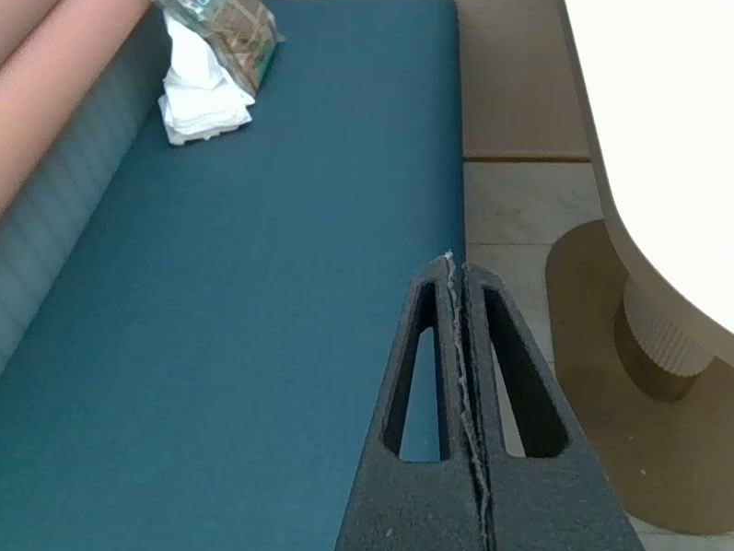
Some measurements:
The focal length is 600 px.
Q1. How much farther off is point x=483, y=141 than point x=160, y=323? Give it in cm. Just the number.
A1. 84.7

Q2. camera distance: point x=50, y=486 less than the bench seat at x=192, y=333? Reply YES or NO.
A2. YES

Q3. Report the depth value at point x=658, y=225. Give it in cm. Just the number.
A3. 33.6

Q4. Point x=282, y=6 or point x=647, y=9, farther from camera?
A4. point x=282, y=6

